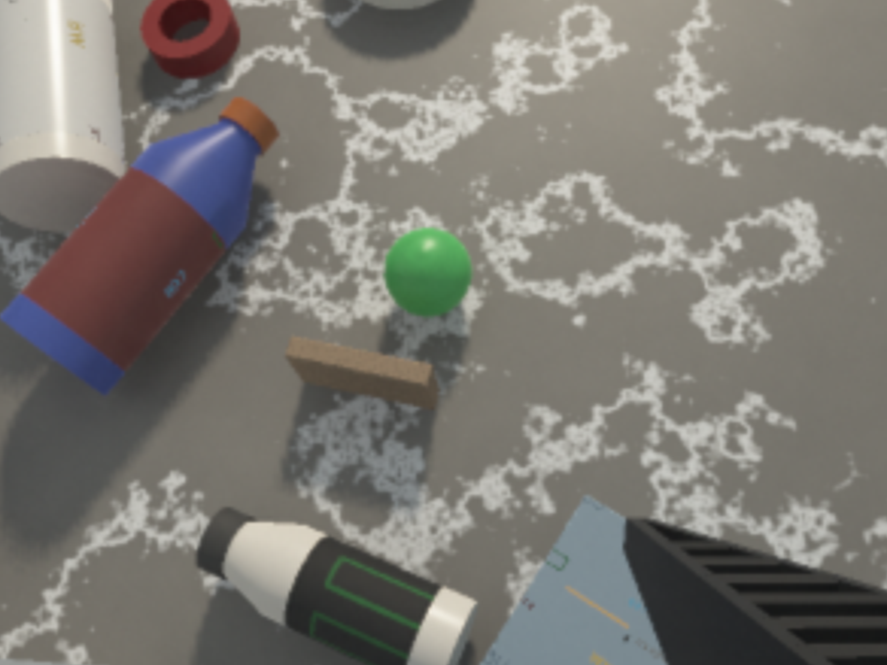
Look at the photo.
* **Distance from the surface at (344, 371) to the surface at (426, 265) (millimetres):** 62
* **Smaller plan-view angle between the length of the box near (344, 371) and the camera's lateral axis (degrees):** 14
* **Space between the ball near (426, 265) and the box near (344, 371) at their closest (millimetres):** 29
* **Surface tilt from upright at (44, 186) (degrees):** 0
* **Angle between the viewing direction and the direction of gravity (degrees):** 23
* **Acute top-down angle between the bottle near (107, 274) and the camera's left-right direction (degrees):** 55
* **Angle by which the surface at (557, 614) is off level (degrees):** 0
